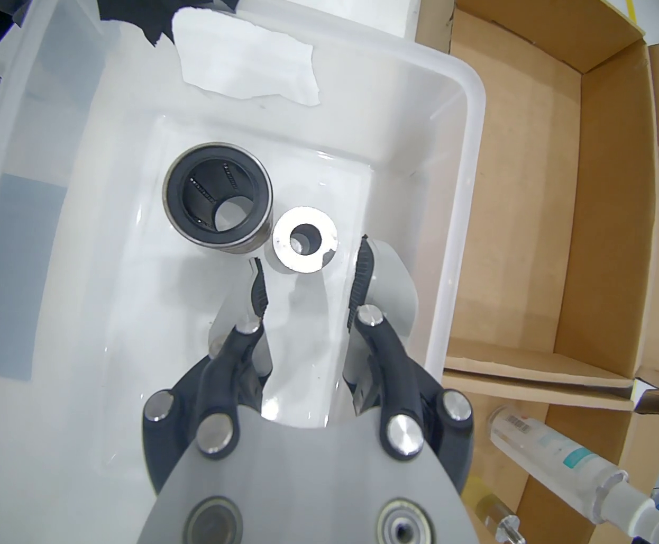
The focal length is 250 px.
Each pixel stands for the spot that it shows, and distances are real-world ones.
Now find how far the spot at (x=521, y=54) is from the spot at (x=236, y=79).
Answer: 11in
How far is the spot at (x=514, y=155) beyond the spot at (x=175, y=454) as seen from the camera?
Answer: 7in
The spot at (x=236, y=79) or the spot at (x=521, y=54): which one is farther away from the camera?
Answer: The spot at (x=521, y=54)
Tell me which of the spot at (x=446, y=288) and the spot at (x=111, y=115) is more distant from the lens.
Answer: The spot at (x=111, y=115)
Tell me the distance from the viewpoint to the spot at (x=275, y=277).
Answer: 8in
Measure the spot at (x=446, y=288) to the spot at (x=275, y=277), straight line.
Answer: 5in
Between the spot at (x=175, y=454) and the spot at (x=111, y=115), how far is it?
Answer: 9in
